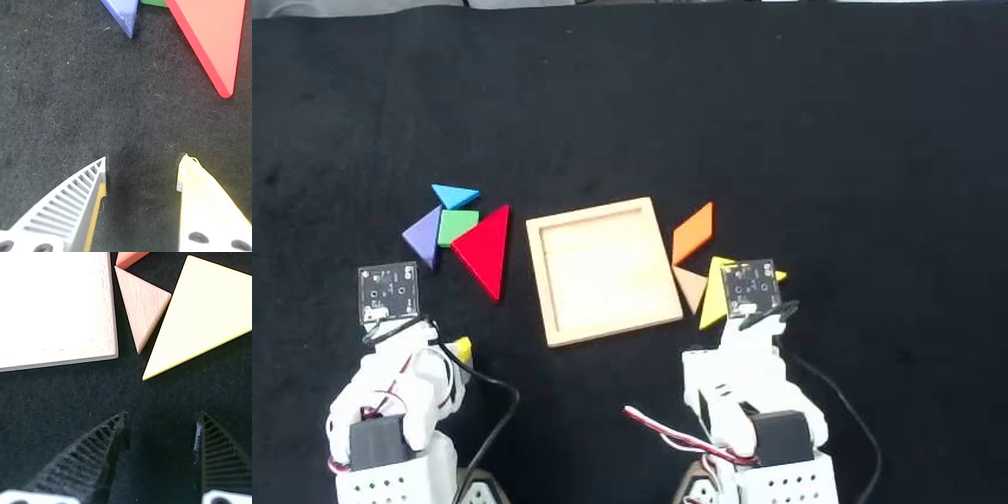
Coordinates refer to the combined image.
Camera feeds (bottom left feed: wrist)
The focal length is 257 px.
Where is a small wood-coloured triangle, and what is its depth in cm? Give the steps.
Position in the image: (140, 305)
Opposite edges: (126, 310), (170, 298)
Size in the image = sqrt((170 - 126)^2 + (310 - 298)^2) = 46 px
Real size ≈ 2.4 cm
Depth = focal length * real size / size in the image = 257 * 2.4 / 46 = 13.4 cm
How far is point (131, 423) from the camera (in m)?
0.13
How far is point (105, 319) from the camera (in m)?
0.13
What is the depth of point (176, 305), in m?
0.13
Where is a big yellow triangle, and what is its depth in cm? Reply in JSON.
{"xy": [216, 317], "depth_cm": 13.0}
